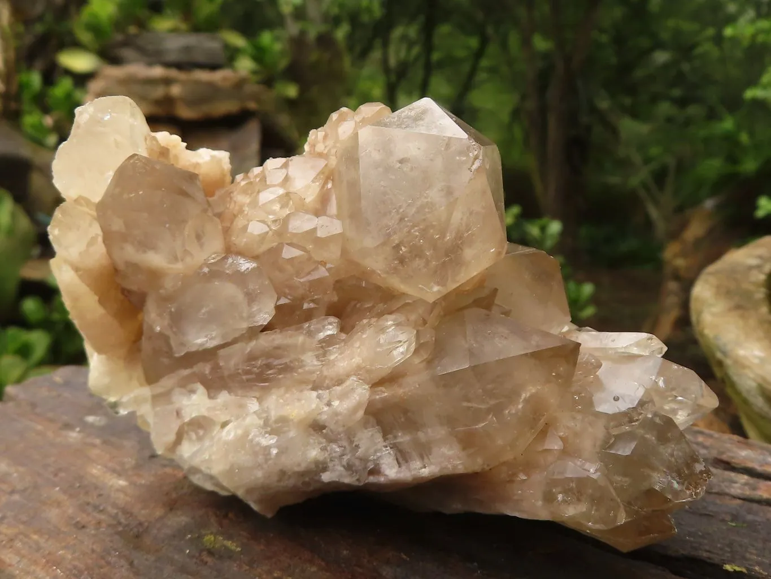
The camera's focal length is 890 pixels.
### Out of the surface at (754, 472) and the surface at (400, 248), which is closer in?
surface at (400, 248)

### Not the pixel distance, the real one: how far is the surface at (754, 472) from the mineral specimen @ (360, 328)? Report lengths in cm. Digits only.
8.4

### From this vantage point, how far off is the mineral specimen @ (360, 328)? Report lengths in cm. Digits only.
15.2

